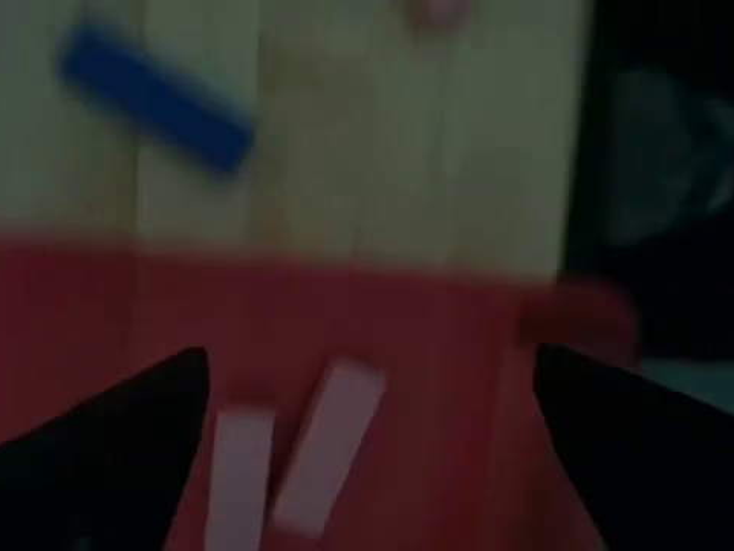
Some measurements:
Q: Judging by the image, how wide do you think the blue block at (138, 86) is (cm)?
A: 2.8 cm
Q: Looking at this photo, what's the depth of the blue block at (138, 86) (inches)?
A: 7.8 in
